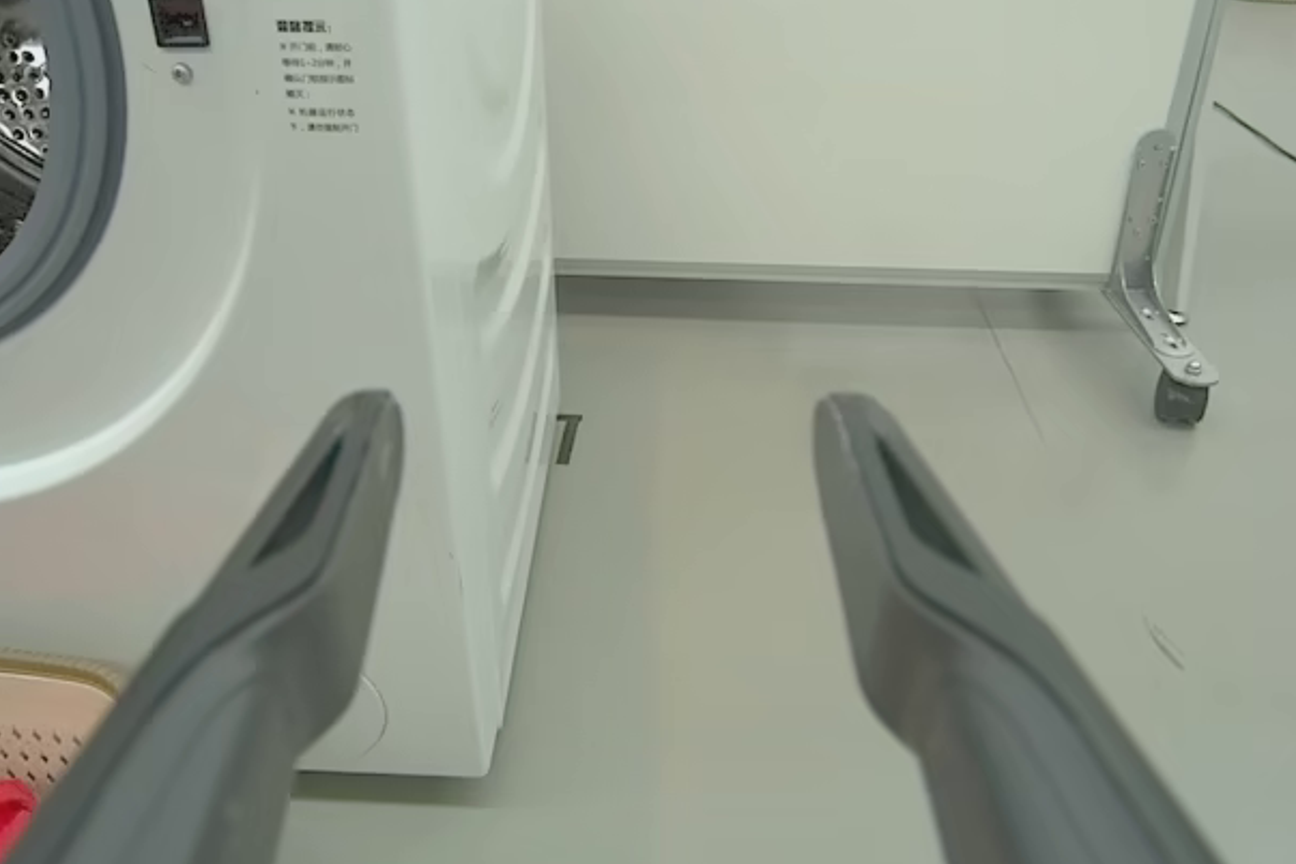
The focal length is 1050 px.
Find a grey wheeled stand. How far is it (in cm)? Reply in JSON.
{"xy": [1153, 170], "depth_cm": 101.6}
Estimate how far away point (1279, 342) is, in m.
1.100
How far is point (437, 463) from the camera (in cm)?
49.7
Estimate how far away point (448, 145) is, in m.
0.483
